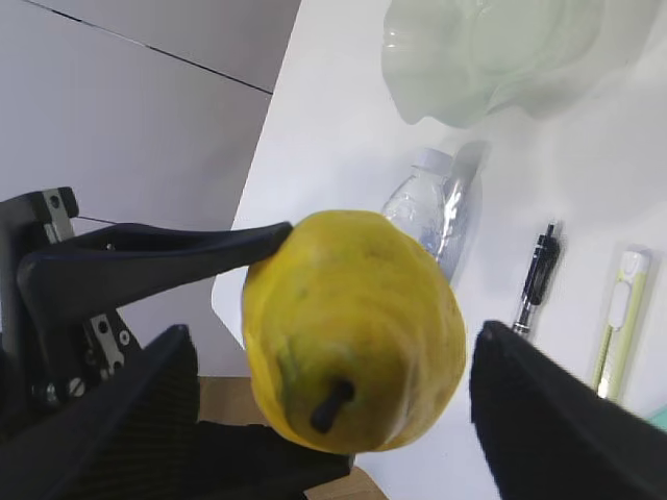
Input: Estimate the distance between the camera and the spot at pixel <361, 233>. I need it in meters. Format: JSON
Output: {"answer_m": 0.137}
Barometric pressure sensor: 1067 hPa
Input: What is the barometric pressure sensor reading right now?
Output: 1067 hPa
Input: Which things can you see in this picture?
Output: A yellow fruit, a clear bottle, a wavy-edged bowl, a black pen, a pale yellow-green stick-like item, part of something teal, and black gripper fingers
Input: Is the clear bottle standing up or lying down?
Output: The clear bottle is lying on its side.
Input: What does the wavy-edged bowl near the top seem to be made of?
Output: Translucent plastic or glass
